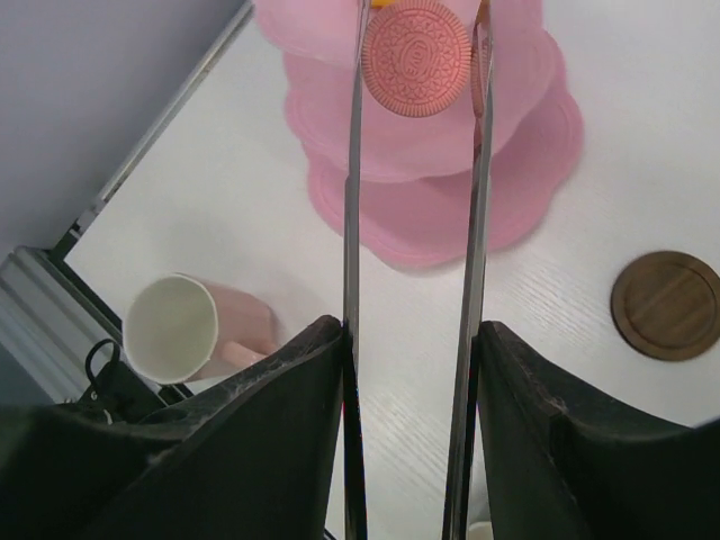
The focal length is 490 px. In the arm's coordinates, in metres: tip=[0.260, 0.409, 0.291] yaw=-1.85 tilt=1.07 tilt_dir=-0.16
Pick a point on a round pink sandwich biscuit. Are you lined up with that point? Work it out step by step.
Round pink sandwich biscuit: pixel (417, 56)
Where the gripper would land if lowered straight down: (484, 346)
Gap right in the image ~ 0.006 m, after correcting for the viewing angle (in raw pixels, the point is left of the landing spot)
Gap up in the image ~ 0.081 m
Image right, in the arm's axes = (cos(yaw), sin(yaw)) = (cos(-1.85), sin(-1.85)) = (-0.276, -0.961)
Image up, in the arm's axes = (-sin(yaw), cos(yaw)) = (0.961, -0.276)
Move = gap right * image right + gap up * image up = 0.006 * (-0.276, -0.961) + 0.081 * (0.961, -0.276) = (0.076, -0.028) m
New position = tip + move = (0.260, 0.409) + (0.076, -0.028) = (0.336, 0.381) m
Length of the move = sqrt(0.076**2 + (-0.028)**2) = 0.081 m
Lined up (within 0.02 m)? 0.081 >= 0.02, so no
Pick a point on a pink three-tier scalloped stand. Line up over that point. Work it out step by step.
Pink three-tier scalloped stand: pixel (430, 213)
Where the gripper would land if lowered straight down: (484, 346)
Gap right in the image ~ -0.046 m
Gap up in the image ~ 0.120 m
Image right, in the arm's axes = (cos(yaw), sin(yaw)) = (cos(-1.85), sin(-1.85)) = (-0.276, -0.961)
Image up, in the arm's axes = (-sin(yaw), cos(yaw)) = (0.961, -0.276)
Move = gap right * image right + gap up * image up = -0.046 * (-0.276, -0.961) + 0.120 * (0.961, -0.276) = (0.128, 0.011) m
New position = tip + move = (0.260, 0.409) + (0.128, 0.011) = (0.388, 0.420) m
Length of the move = sqrt(0.128**2 + 0.011**2) = 0.128 m
Lined up to begin with (within 0.02 m)? 0.128 >= 0.02, so no
